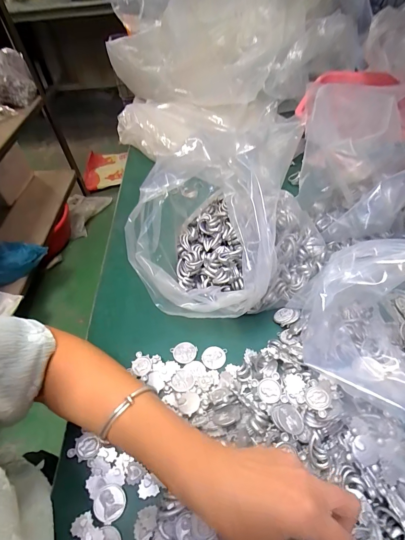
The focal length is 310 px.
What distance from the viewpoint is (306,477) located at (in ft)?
0.728

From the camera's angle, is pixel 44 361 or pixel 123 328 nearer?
pixel 44 361

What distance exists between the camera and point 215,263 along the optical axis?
432 millimetres

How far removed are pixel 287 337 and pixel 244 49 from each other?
0.701m

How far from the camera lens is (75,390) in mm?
283

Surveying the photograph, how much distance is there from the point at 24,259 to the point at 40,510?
1.044 m

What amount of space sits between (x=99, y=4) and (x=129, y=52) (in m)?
0.958

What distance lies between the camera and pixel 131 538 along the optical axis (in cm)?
28.1

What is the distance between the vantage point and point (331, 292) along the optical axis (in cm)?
25.1

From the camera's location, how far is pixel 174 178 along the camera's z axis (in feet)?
1.236

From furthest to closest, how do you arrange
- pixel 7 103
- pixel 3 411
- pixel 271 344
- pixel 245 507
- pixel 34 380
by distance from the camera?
pixel 7 103, pixel 271 344, pixel 34 380, pixel 3 411, pixel 245 507

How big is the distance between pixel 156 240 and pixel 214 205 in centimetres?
12.8

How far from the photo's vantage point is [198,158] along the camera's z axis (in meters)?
0.367

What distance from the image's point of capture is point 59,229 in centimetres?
152.7

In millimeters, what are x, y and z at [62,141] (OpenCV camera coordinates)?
(-800, -732, 1776)

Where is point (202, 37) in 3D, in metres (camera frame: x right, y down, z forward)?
(0.001, -0.556, 0.744)

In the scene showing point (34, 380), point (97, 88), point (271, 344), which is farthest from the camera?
point (97, 88)

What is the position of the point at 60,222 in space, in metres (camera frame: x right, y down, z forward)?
(-0.694, -0.234, 1.525)

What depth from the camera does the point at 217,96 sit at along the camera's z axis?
0.787 metres

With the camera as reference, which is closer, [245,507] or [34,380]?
[245,507]

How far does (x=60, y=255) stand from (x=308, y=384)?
4.717ft

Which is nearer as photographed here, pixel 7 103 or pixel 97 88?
pixel 7 103
